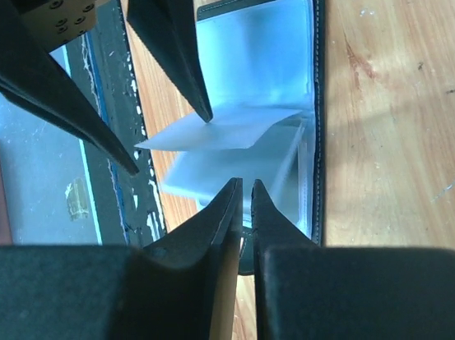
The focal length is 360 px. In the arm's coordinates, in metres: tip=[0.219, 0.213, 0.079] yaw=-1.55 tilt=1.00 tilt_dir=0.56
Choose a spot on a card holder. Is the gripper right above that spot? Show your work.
Card holder: at (261, 28)
Where the gripper would land: (318, 171)
Error right in the image ≈ -0.036 m
Error up in the image ≈ 0.083 m
Image right, in the arm's axes = (cos(yaw), sin(yaw)) = (cos(-1.55), sin(-1.55)) = (0.021, -1.000)
Image up, in the arm's axes = (-sin(yaw), cos(yaw)) = (1.000, 0.021)
Move = error right * image right + error up * image up = -0.036 * (0.021, -1.000) + 0.083 * (1.000, 0.021) = (0.082, 0.038) m
Target = tip + move = (0.219, 0.213) + (0.082, 0.038) = (0.301, 0.251) m
Distance to move = sqrt(0.082^2 + 0.038^2) = 0.090 m
Lined up (within 0.02 m)? 0.090 >= 0.02, so no
